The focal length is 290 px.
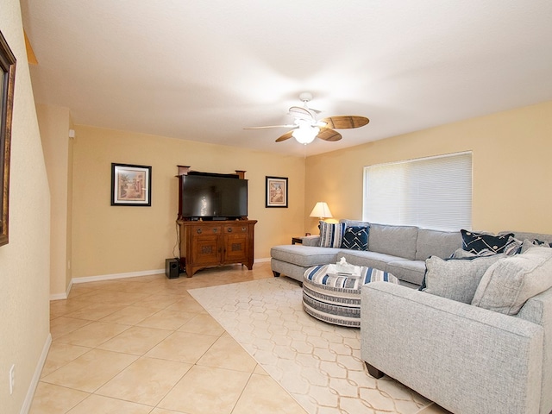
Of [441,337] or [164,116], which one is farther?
[164,116]

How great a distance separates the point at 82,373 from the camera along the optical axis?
2.00 m

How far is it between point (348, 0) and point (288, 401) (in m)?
2.40

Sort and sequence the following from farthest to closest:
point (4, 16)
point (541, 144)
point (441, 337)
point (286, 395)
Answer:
point (541, 144)
point (286, 395)
point (441, 337)
point (4, 16)

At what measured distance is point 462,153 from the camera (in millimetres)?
3826

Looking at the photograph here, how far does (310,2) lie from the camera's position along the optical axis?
1675mm

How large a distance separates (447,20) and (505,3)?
29 centimetres

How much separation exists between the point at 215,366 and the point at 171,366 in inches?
12.8

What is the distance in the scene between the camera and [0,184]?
1088mm

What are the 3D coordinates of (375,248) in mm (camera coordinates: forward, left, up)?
(4508, -1574, -661)

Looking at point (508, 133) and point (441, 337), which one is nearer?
point (441, 337)

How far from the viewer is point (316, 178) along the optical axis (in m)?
6.28

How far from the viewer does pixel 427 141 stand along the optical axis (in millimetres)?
4223

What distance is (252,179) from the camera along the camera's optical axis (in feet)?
19.1

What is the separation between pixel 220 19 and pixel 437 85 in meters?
2.13

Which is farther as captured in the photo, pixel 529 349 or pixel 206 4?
pixel 206 4

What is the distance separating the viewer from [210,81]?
2.71 metres

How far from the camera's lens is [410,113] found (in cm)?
356

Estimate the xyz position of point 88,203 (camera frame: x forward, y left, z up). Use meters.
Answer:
(4.34, 2.85, 0.05)

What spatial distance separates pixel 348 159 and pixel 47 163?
4.65 m

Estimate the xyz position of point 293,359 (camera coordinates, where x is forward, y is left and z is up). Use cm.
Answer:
(220, -14, -117)

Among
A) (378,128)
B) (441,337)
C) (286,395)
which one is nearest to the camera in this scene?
(441,337)

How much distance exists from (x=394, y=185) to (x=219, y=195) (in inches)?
118
